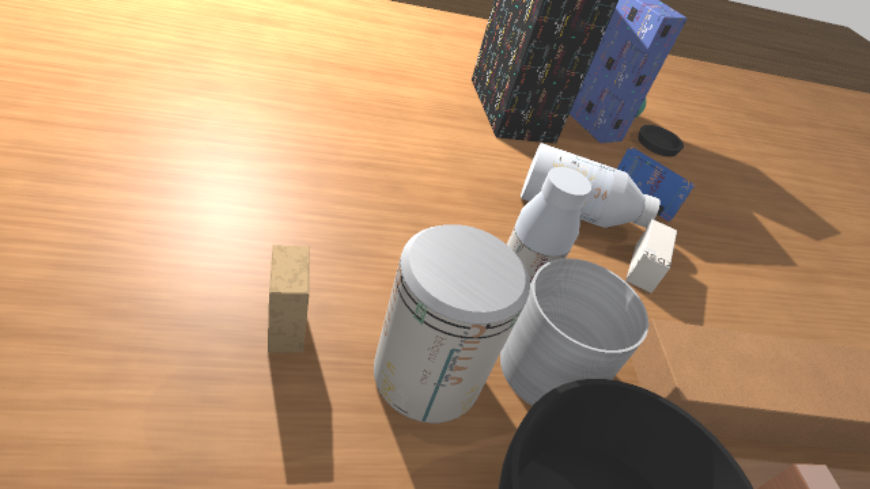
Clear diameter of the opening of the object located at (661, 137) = 49 millimetres
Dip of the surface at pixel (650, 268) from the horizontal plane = 89°
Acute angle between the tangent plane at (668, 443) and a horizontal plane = 80°
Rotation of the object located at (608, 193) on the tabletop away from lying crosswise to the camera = 16°
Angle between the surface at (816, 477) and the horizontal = 0°
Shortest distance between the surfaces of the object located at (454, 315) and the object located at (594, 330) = 17 millimetres
